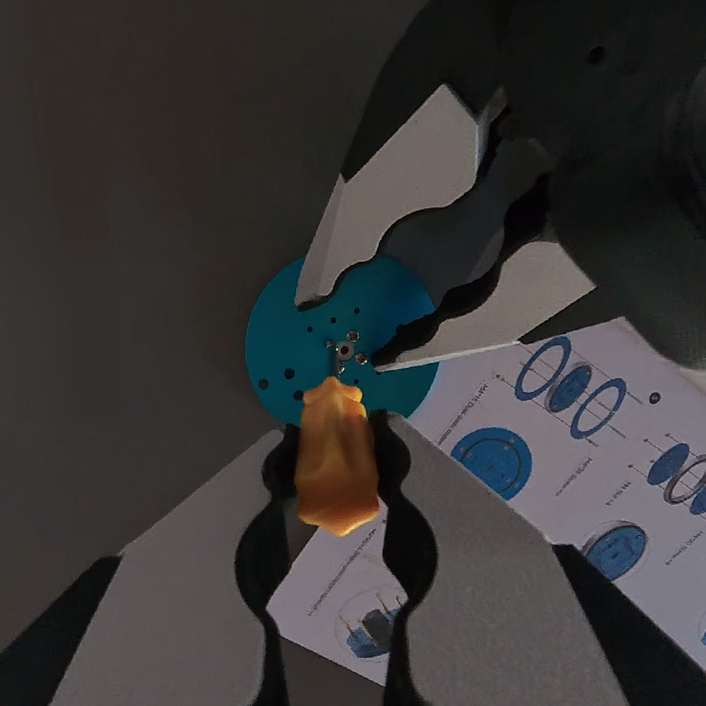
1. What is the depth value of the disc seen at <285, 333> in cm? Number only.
25.7
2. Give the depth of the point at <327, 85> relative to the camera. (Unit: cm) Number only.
24.6
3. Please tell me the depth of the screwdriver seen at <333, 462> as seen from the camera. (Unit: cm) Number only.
11.8
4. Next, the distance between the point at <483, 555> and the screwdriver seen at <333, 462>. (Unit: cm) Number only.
3.7
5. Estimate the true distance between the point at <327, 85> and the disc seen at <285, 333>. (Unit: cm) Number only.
8.7
